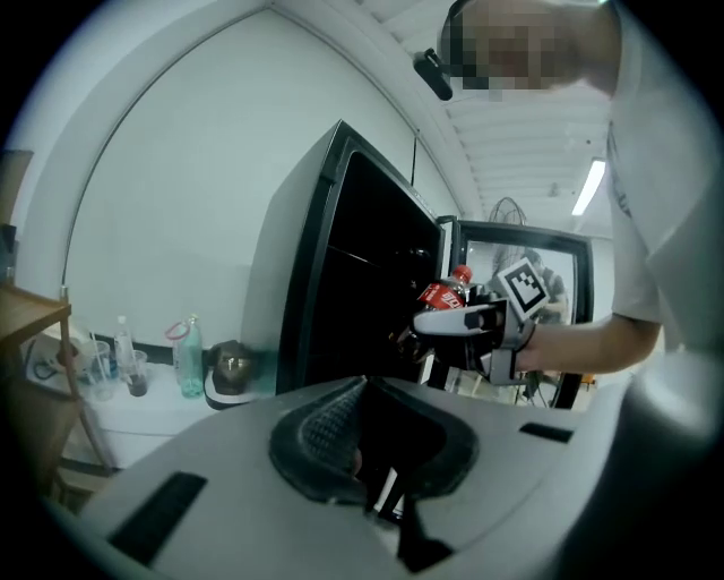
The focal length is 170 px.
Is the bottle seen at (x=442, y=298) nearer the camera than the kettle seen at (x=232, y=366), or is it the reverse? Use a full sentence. The nearer to the camera, of the bottle seen at (x=442, y=298) and the kettle seen at (x=232, y=366), is the bottle.
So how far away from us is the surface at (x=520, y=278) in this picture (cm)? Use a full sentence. From the viewpoint of this photo, the surface at (x=520, y=278) is 16.9cm away.
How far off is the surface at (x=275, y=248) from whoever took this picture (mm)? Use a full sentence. Relative to the camera, the surface at (x=275, y=248) sits at a depth of 248mm.
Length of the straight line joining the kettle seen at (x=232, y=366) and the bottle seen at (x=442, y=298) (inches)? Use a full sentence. Taking depth into account, the kettle seen at (x=232, y=366) and the bottle seen at (x=442, y=298) are 25.9in apart.
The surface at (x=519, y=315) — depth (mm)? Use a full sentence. The z-distance from the camera to the surface at (x=519, y=315) is 155mm.
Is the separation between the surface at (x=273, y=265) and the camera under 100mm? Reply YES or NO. NO.
